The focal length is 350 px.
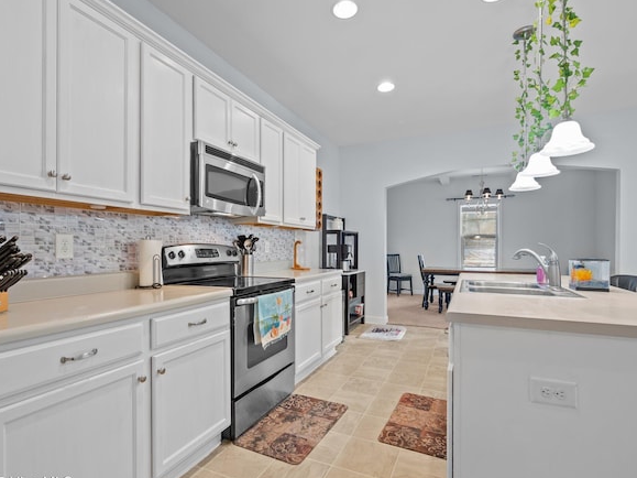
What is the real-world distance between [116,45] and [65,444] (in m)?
1.76

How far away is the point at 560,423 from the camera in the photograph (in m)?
1.20

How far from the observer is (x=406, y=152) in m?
5.08

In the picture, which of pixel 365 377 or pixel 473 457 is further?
pixel 365 377

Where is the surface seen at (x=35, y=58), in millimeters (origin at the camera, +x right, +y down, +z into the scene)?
(-1143, -726, 1398)

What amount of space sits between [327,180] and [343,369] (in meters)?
2.69

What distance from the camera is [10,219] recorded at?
5.08 ft

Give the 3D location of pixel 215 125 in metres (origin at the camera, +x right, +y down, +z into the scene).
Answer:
(-0.72, -0.79, 2.42)

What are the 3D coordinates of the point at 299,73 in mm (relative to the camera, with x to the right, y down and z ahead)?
(-173, -1504, 3195)

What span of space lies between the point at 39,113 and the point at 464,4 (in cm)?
247

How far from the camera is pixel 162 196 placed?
2015 millimetres

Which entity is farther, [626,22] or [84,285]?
[626,22]

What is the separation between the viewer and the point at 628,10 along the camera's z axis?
2367 millimetres

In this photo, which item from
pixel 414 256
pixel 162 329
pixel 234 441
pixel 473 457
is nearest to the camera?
pixel 473 457

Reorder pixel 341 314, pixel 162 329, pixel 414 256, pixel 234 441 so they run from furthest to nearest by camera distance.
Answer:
pixel 414 256 → pixel 341 314 → pixel 234 441 → pixel 162 329

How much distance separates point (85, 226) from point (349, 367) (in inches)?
99.2

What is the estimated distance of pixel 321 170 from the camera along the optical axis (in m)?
4.76

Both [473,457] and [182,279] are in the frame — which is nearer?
[473,457]

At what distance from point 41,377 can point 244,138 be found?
2.09 metres

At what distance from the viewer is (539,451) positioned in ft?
3.99

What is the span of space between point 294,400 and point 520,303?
177cm

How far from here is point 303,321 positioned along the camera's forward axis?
295cm

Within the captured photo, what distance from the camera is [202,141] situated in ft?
7.49
